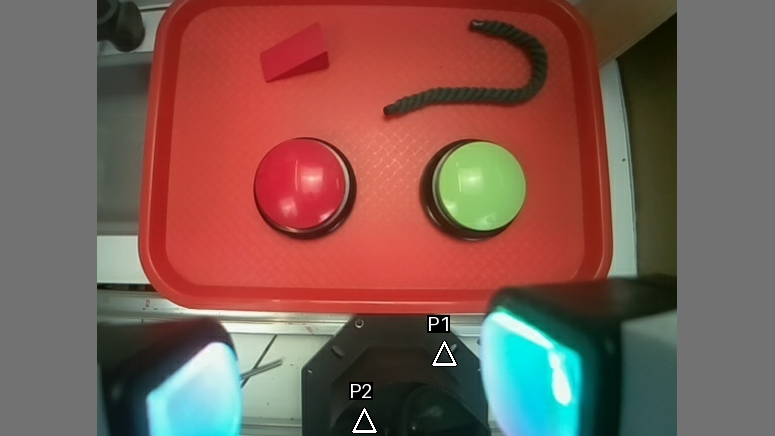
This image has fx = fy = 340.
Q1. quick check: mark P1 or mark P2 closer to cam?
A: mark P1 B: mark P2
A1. B

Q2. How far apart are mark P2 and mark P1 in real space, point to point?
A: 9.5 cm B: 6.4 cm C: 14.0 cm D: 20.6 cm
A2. A

